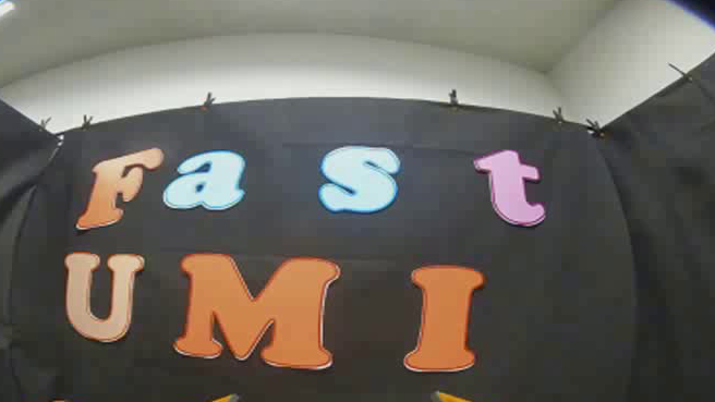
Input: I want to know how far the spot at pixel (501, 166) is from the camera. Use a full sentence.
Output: From where the picture was taken, the spot at pixel (501, 166) is about 827 millimeters away.
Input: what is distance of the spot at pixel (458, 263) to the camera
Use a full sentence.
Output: The distance from the camera to the spot at pixel (458, 263) is 719 millimeters.
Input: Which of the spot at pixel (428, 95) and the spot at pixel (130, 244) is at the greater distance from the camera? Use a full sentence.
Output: Between the spot at pixel (428, 95) and the spot at pixel (130, 244), the object deeper in the scene is the spot at pixel (428, 95).
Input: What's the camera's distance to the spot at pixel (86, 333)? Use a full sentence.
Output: Looking through the camera, the spot at pixel (86, 333) is about 629 millimeters away.
